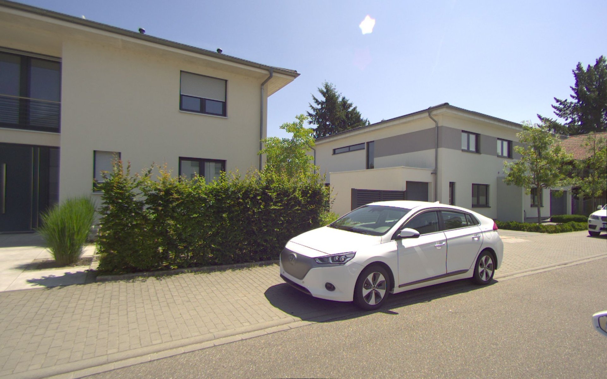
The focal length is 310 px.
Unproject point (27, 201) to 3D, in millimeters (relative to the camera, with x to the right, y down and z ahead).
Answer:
(-8418, 284, 9410)

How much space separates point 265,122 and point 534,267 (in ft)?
31.3

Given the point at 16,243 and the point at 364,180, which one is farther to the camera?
the point at 364,180

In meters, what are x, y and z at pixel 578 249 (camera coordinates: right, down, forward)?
(8.17, 1.67, 9.34)

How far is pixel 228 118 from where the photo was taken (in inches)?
449

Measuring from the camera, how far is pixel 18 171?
9.30 meters

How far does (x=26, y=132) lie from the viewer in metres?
9.28

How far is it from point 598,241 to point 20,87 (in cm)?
1958

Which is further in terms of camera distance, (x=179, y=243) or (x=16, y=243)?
(x=16, y=243)

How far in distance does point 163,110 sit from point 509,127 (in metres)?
22.2

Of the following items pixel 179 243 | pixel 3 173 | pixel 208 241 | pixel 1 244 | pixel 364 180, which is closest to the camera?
pixel 179 243

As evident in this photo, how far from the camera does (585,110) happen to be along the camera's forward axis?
47170 mm

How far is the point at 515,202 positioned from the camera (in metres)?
19.8

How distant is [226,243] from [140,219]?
1729 mm

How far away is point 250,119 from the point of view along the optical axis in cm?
1189

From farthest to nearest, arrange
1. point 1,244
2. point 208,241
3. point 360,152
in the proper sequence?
point 360,152
point 1,244
point 208,241

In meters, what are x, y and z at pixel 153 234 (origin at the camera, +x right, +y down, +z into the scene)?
(-2.98, 0.80, 6.07)

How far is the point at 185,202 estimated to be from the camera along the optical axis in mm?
6411

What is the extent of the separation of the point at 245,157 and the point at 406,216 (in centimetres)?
805

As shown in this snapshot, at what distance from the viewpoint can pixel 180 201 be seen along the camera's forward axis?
6418mm

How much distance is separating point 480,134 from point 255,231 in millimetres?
18496

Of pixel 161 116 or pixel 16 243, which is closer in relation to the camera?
pixel 16 243

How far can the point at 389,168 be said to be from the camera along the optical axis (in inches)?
684
